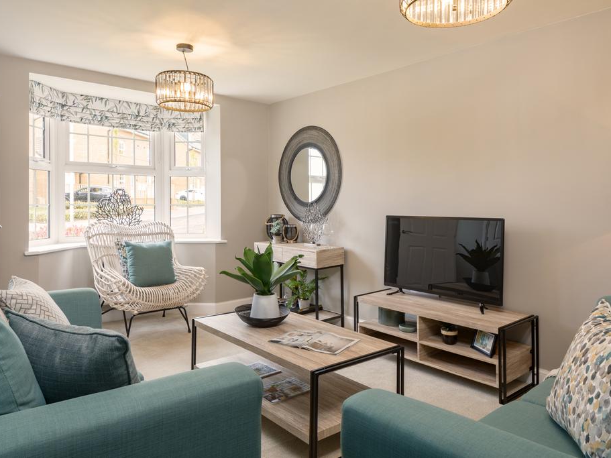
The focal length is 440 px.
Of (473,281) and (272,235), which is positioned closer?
(473,281)

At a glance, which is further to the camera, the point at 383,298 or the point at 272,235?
the point at 272,235

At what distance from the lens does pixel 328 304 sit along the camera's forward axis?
4528mm

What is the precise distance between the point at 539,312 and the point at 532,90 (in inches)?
59.4

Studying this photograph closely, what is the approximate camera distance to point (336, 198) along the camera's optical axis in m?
4.42

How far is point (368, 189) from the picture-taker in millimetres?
4115

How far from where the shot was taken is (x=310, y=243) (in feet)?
14.9

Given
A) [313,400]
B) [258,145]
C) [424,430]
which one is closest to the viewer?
[424,430]

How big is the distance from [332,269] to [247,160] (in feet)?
5.48

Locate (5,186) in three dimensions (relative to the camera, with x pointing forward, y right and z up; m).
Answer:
(3.63, -2.44, 0.35)

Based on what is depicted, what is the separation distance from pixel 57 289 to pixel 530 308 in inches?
159

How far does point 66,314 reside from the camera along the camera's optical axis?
7.49 feet

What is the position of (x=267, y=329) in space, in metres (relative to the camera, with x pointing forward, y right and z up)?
(2.62, -0.23, -0.60)

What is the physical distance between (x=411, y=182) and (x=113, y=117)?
3.20 m

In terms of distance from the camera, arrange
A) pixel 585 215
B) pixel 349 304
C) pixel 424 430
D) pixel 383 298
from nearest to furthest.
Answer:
pixel 424 430
pixel 585 215
pixel 383 298
pixel 349 304

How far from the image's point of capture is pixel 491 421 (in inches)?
59.0

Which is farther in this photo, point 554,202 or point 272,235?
point 272,235

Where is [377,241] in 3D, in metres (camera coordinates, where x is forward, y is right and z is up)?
(4.05, 0.66, -0.11)

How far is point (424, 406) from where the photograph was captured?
1.21 metres

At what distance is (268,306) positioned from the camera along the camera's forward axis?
2.64m

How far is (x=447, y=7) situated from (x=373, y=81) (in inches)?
87.3

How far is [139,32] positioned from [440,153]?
2422 millimetres

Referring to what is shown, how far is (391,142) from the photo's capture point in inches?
154
